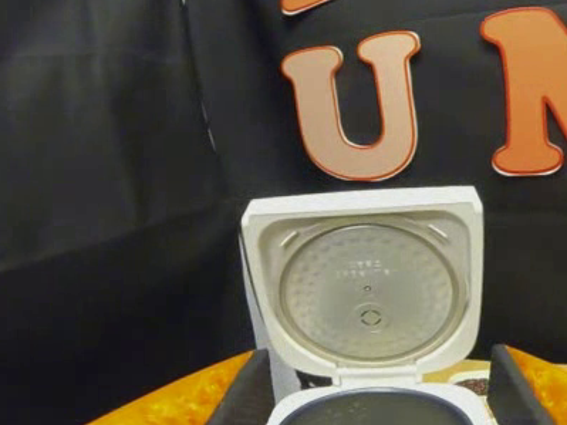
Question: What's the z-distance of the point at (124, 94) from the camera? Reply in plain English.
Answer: Its depth is about 90.2 cm.

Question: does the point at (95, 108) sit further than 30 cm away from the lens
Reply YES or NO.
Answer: YES.

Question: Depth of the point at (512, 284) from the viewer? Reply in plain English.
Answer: The camera is 71.4 cm from the point at (512, 284).

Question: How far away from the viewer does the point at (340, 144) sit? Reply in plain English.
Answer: The point at (340, 144) sits about 91.4 cm away.

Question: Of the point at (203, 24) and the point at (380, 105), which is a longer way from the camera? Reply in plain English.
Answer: The point at (203, 24) lies farther out.

